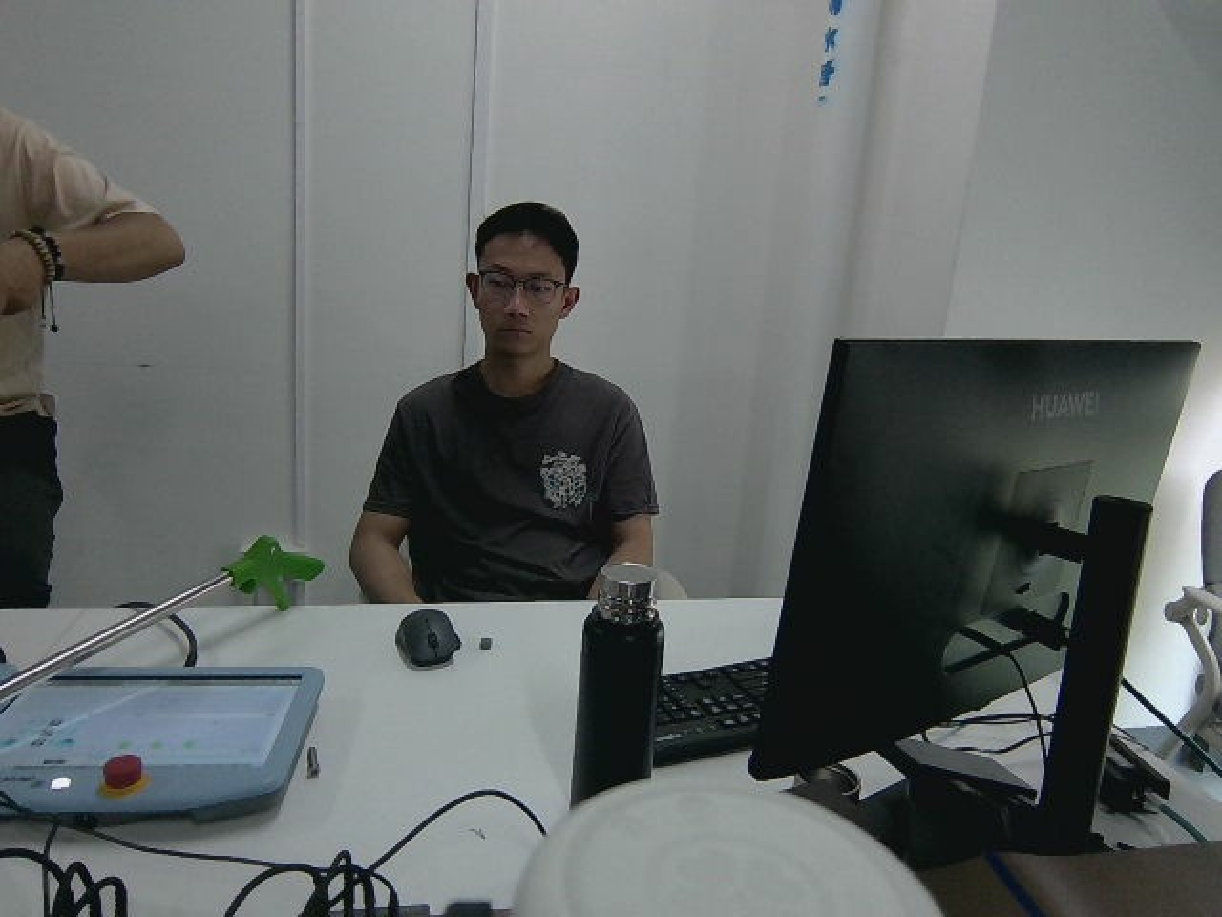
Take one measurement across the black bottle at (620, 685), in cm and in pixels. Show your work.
Real size ~ 6.6 cm
Edges: (579, 682), (657, 689)
Size in the image = sqrt((657 - 579)**2 + (689 - 682)**2) = 78 px
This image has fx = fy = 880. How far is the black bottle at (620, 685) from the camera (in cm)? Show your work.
Distance = focal length * real size / size in the image = 880 * 6.6 / 78 = 74.5 cm
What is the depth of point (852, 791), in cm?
75.3
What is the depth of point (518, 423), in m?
1.571
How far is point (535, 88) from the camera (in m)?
2.215
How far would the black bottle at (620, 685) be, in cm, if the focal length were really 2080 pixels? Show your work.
Distance = focal length * real size / size in the image = 2080 * 6.6 / 78 = 176.0 cm
